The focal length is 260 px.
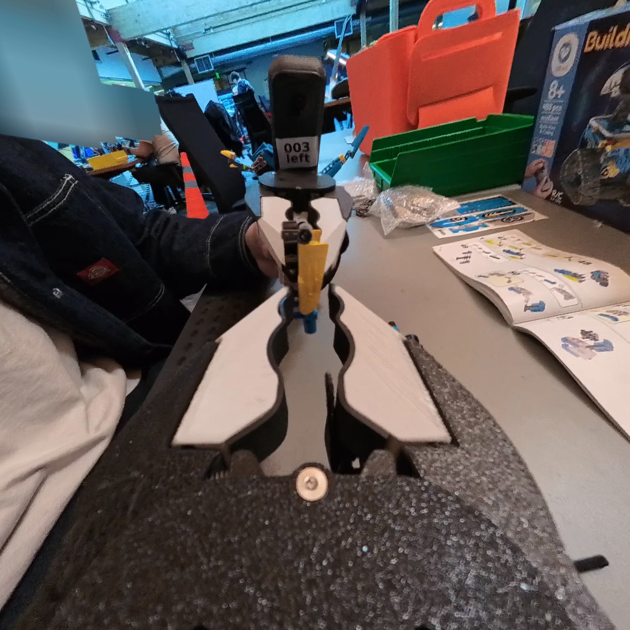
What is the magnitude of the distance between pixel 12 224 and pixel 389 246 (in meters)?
0.461

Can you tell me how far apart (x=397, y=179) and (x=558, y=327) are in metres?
0.396

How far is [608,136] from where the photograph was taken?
339 mm

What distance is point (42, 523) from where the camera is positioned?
0.729 feet

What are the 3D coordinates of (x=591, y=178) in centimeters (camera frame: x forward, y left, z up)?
(37.4, -39.2, 19.3)

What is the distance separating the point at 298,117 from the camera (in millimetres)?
225

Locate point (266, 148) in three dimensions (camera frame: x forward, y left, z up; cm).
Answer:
(48.7, 8.9, 30.7)

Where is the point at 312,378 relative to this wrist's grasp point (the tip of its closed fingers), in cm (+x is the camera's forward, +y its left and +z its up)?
(11.3, 0.1, -7.9)

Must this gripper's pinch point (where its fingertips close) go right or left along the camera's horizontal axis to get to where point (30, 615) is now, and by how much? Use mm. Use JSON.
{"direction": "left", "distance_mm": 42}

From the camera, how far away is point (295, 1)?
482.8 centimetres

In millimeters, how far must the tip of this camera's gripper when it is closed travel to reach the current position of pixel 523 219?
455

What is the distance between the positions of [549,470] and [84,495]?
0.797 ft

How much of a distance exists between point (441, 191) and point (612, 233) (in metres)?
0.273

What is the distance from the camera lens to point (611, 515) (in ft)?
0.500

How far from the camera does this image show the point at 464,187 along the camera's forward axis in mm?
539

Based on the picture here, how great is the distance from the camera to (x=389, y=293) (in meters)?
0.347

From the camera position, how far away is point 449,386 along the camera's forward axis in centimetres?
7.7

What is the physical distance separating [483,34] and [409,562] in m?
0.884

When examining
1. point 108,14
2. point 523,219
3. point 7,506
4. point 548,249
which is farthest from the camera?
point 108,14

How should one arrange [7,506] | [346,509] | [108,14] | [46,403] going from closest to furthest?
[346,509] → [7,506] → [46,403] → [108,14]

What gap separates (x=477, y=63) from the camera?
1.919ft

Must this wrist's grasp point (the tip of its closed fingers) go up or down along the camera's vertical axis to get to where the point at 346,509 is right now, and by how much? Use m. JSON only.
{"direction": "down", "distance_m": 0.050}

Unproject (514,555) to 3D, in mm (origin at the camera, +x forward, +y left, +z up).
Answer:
(43, -32, -39)

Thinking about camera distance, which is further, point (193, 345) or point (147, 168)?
point (147, 168)

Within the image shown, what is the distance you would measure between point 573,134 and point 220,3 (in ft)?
22.648

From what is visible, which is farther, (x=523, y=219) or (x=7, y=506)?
(x=523, y=219)

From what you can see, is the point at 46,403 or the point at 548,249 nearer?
the point at 46,403
